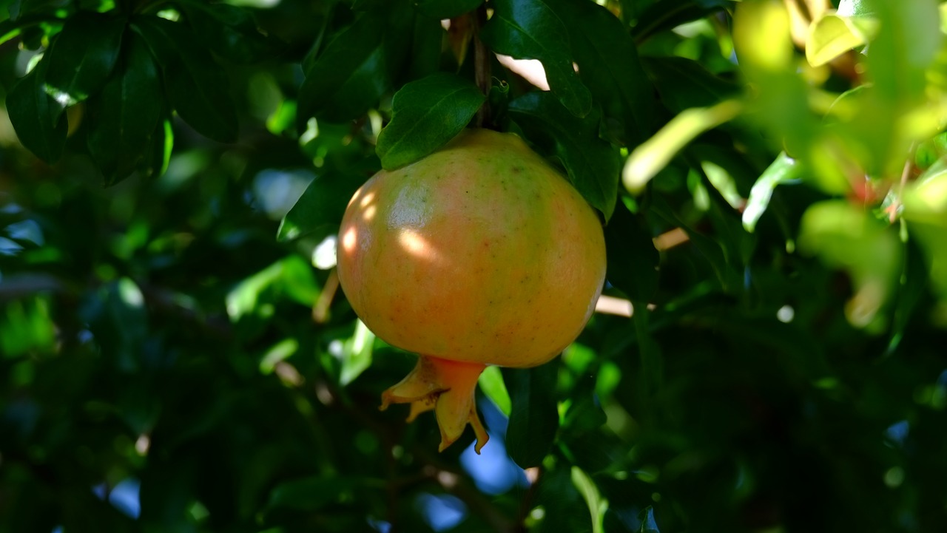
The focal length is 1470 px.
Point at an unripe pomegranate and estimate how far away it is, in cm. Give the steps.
Position in the image: (469, 269)
Edge pixels: (412, 419), (517, 138)
Size in pixels = √((517 - 412)² + (419 - 138)²) = 300 px
Actual size ≈ 9.4 cm
Distance = focal length × actual size / size in pixels = 1470 × 9.4 / 300 = 46.1 cm
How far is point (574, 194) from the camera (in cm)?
48.6
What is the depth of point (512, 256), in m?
0.452
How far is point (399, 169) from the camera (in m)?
0.476
